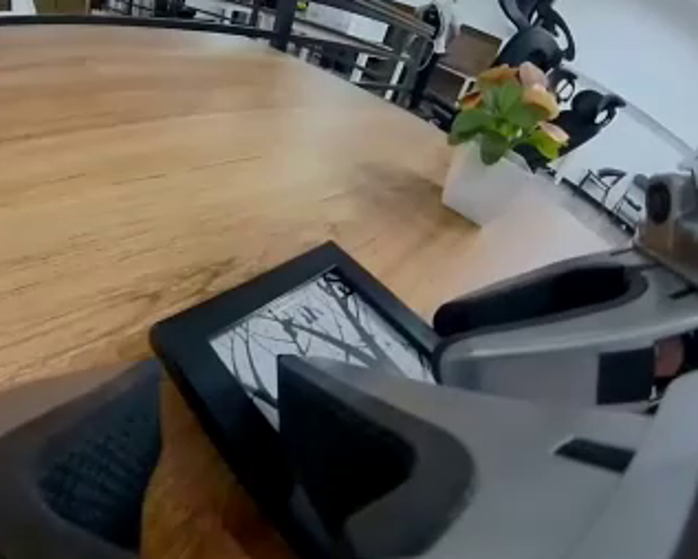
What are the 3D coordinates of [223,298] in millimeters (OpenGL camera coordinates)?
(-50, -9, -133)

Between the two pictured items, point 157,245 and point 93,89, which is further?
point 93,89

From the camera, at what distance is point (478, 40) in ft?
13.283

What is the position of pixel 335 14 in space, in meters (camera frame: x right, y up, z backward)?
(0.051, 2.021, -2.139)

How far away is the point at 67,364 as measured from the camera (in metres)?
0.090

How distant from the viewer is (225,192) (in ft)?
0.649

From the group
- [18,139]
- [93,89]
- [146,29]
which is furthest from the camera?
[146,29]

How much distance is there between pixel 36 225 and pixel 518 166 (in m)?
0.351

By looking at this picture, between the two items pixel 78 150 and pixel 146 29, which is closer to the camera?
pixel 78 150

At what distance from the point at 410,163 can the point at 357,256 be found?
0.213 metres

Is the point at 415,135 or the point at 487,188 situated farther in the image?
the point at 415,135

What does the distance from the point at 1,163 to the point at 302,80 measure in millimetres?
499

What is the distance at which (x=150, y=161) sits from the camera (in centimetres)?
18.3

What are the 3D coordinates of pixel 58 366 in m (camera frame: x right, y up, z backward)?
(-0.096, -0.037, -0.088)

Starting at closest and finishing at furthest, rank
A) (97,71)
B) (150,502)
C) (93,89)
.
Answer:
1. (150,502)
2. (93,89)
3. (97,71)

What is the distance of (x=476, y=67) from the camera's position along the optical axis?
426.3cm

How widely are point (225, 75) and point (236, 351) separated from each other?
1.363ft

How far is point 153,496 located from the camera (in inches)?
3.34

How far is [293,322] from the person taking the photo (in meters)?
0.147

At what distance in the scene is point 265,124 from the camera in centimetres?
30.1

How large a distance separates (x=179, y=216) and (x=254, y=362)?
95 millimetres

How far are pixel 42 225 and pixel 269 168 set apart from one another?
0.553ft

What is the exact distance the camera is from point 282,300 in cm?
15.1
